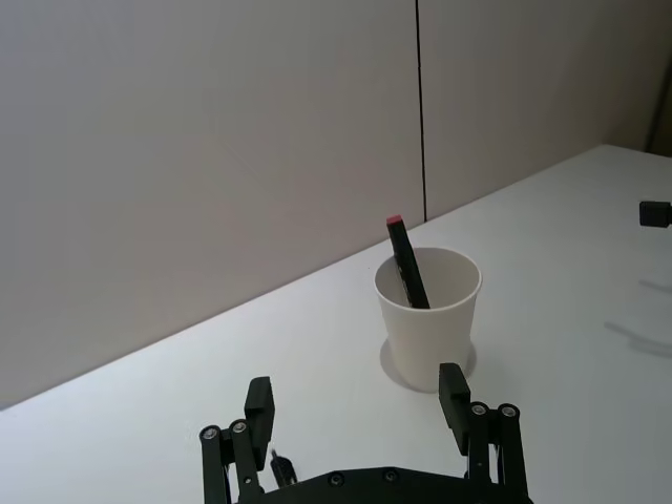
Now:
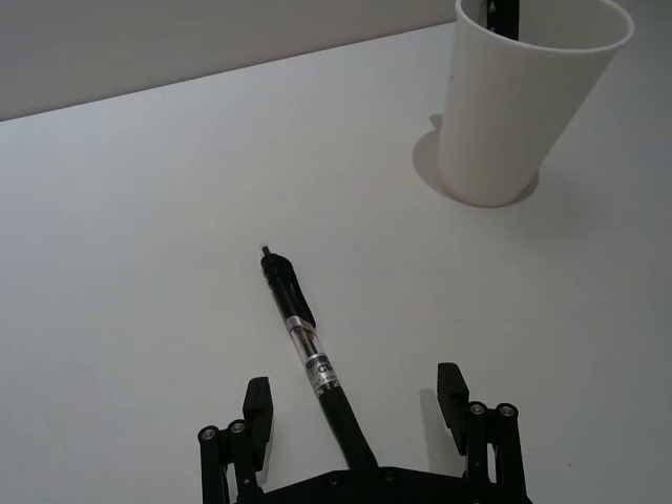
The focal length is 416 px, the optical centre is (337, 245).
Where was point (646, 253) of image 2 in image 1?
[576, 421]
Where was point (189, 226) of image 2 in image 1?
hidden
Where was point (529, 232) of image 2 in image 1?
hidden
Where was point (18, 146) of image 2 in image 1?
[116, 402]
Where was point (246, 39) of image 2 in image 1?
[263, 287]
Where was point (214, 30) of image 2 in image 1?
[241, 288]
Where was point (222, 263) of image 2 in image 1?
hidden
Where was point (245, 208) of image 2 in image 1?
hidden
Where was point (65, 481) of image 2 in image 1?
out of view
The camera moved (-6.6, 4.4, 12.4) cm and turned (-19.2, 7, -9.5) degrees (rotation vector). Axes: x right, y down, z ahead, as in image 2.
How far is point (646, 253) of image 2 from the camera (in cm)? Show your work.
In image 1: (576, 421)
Lens distortion: small
Corrected for the turn = (576, 421) rotated by (19.2, -7, 9.5) degrees = (479, 295)
Disparity in x = 479 - 646 = -167 px
Pixels from centre = 479 - 337 = 142 px
Depth = (focal length · move right - pixels from centre · move ahead) / disparity = (416 · (-6.6) - 142 · 12.4) / (-167) = (-2745.6 - 1760.8) / (-167) = -4506.4 / (-167) = 27.0 cm
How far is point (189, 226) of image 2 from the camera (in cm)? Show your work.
In image 1: hidden, so can't triangulate
Depth ≈ 24.7 cm
